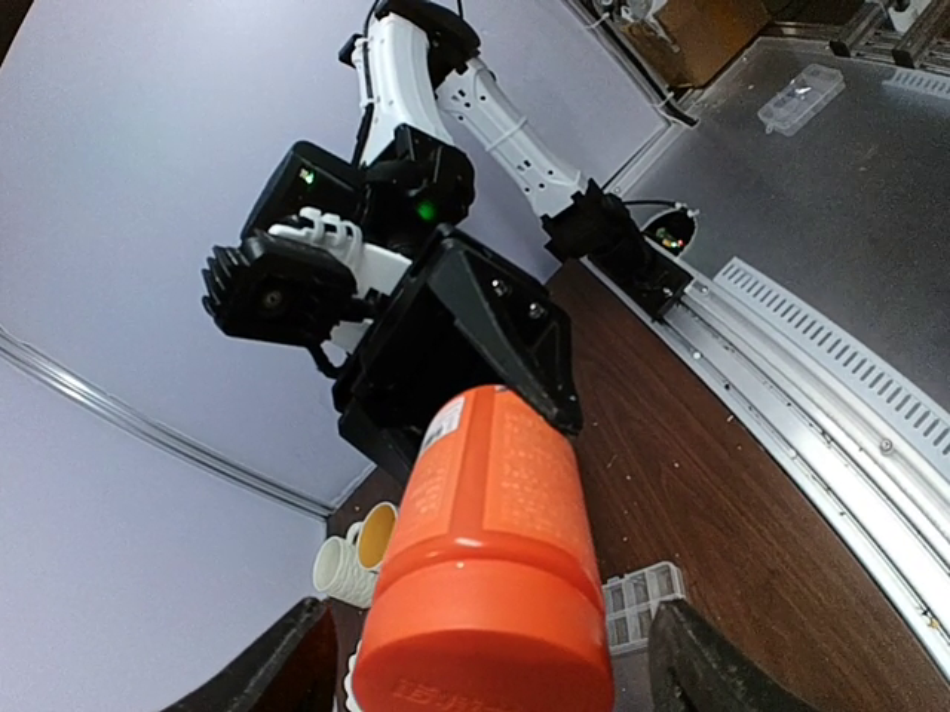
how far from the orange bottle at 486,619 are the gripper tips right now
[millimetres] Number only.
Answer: 21
